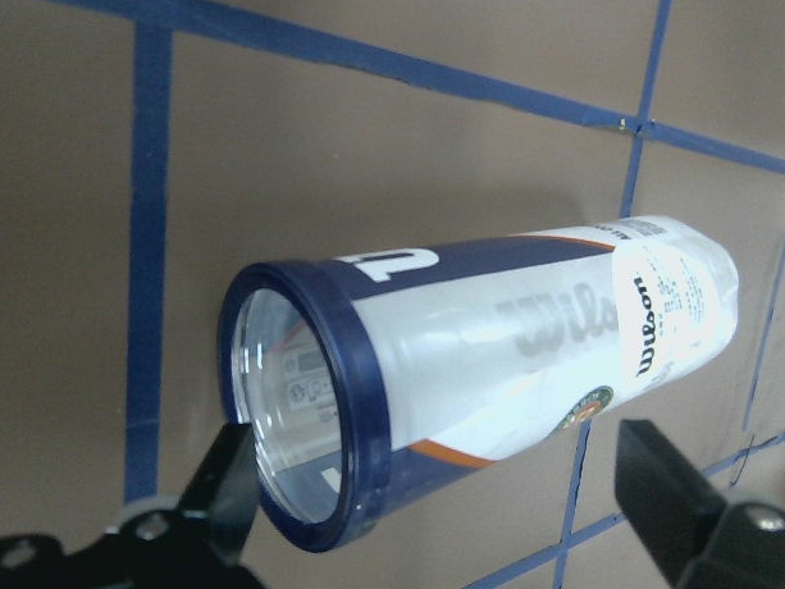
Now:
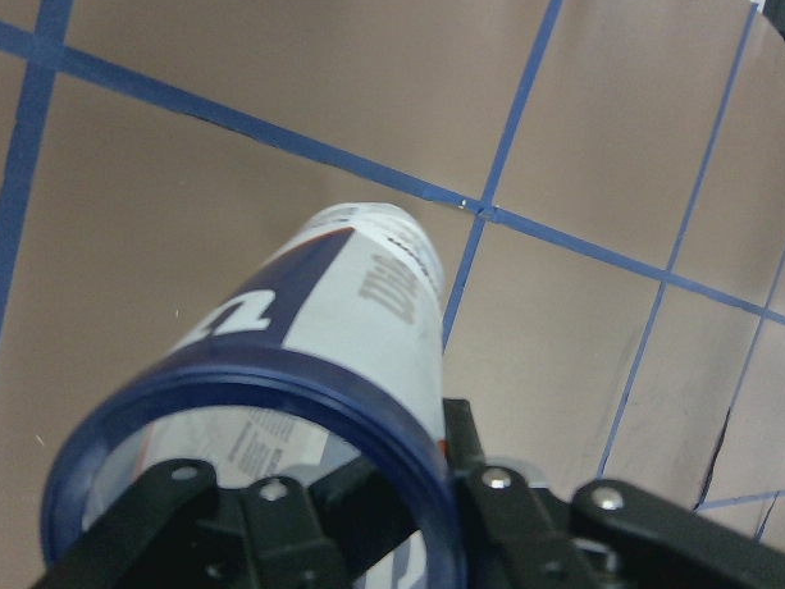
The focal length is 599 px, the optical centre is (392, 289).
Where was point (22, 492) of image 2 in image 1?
hidden
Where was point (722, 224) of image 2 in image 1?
out of view
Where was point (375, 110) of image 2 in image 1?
[529, 22]
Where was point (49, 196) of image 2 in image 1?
[189, 204]
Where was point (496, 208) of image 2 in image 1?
[652, 122]
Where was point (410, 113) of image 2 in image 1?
[564, 19]
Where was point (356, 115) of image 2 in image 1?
[510, 32]
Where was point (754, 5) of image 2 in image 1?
out of view
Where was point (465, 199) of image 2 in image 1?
[623, 117]
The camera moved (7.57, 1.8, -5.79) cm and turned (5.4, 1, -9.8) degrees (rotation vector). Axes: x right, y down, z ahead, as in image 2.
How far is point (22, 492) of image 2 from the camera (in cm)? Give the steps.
Same point in image 1: hidden, so can't triangulate
Estimated depth ≈ 25.8 cm
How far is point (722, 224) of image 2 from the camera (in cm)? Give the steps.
Same point in image 1: out of view, so can't triangulate
Estimated depth ≈ 56.3 cm
